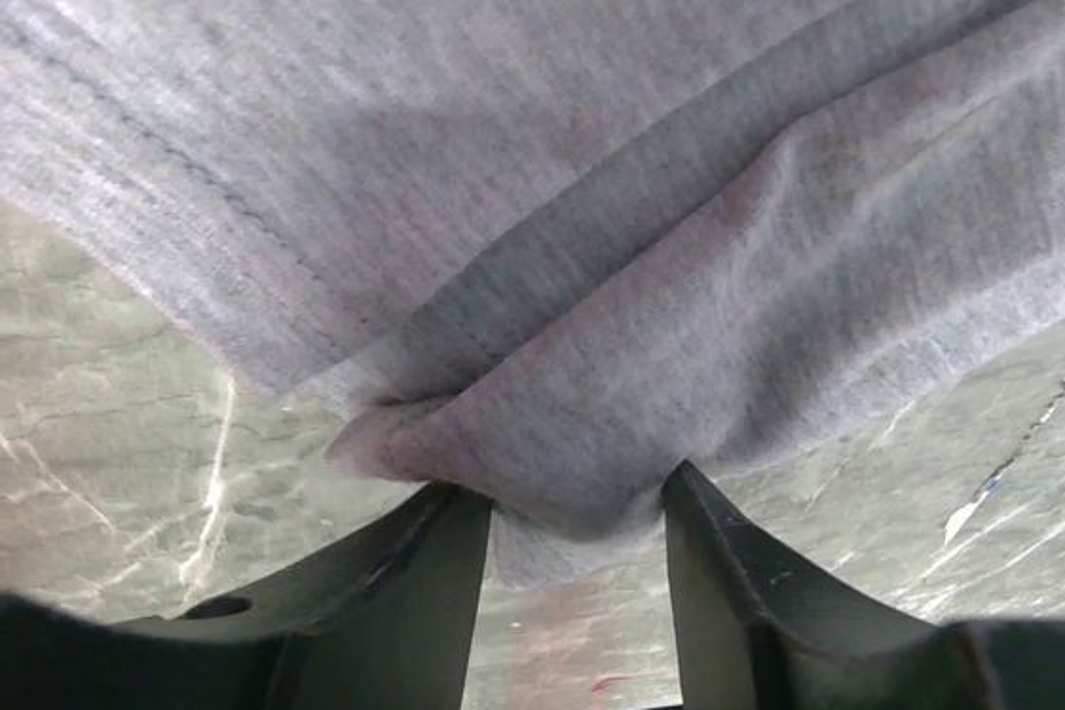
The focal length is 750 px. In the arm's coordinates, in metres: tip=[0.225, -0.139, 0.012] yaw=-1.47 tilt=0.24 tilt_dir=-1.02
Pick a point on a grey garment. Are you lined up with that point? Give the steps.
Grey garment: pixel (593, 207)
Going straight down, the gripper lands at: (575, 472)
Gap right in the picture: about 0.004 m
Gap up in the picture: about 0.060 m
Picture right, in the arm's axes = (cos(yaw), sin(yaw)) = (cos(-1.47), sin(-1.47)) = (0.101, -0.995)
Picture up, in the arm's axes = (-sin(yaw), cos(yaw)) = (0.995, 0.101)
Move = gap right * picture right + gap up * picture up = 0.004 * (0.101, -0.995) + 0.060 * (0.995, 0.101) = (0.060, 0.002) m
Goal = tip + move = (0.225, -0.139) + (0.060, 0.002) = (0.285, -0.137) m
Length of the move = sqrt(0.060^2 + 0.002^2) = 0.060 m
Lined up (within 0.02 m)? 0.060 >= 0.02, so no
